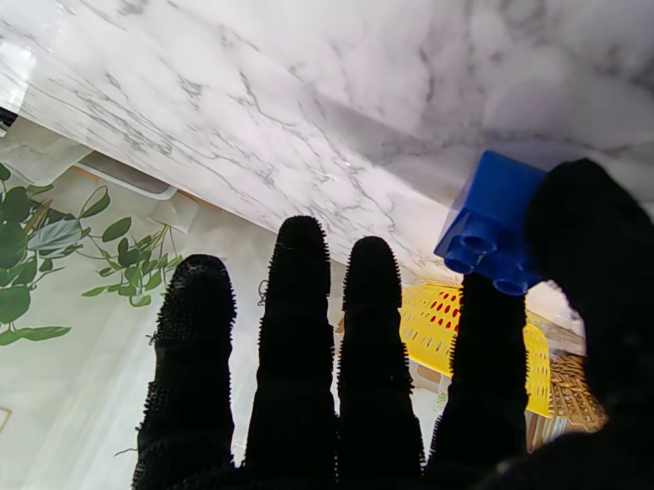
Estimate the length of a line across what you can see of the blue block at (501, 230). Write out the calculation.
Real size ≈ 2.9 cm
Edge pixels: (484, 275), (527, 164)
Size in pixels = √((527 − 484)² + (275 − 164)²) = 119 px
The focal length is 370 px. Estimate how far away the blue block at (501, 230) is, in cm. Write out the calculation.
Distance from the camera = focal length × real size ÷ size in pixels = 370 × 2.9 ÷ 119 = 9.0 cm
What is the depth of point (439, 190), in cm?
14.0
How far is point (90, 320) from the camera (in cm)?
64.3
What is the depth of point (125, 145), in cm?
35.4
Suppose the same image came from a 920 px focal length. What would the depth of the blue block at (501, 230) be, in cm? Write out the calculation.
Distance from the camera = focal length × real size ÷ size in pixels = 920 × 2.9 ÷ 119 = 22.4 cm
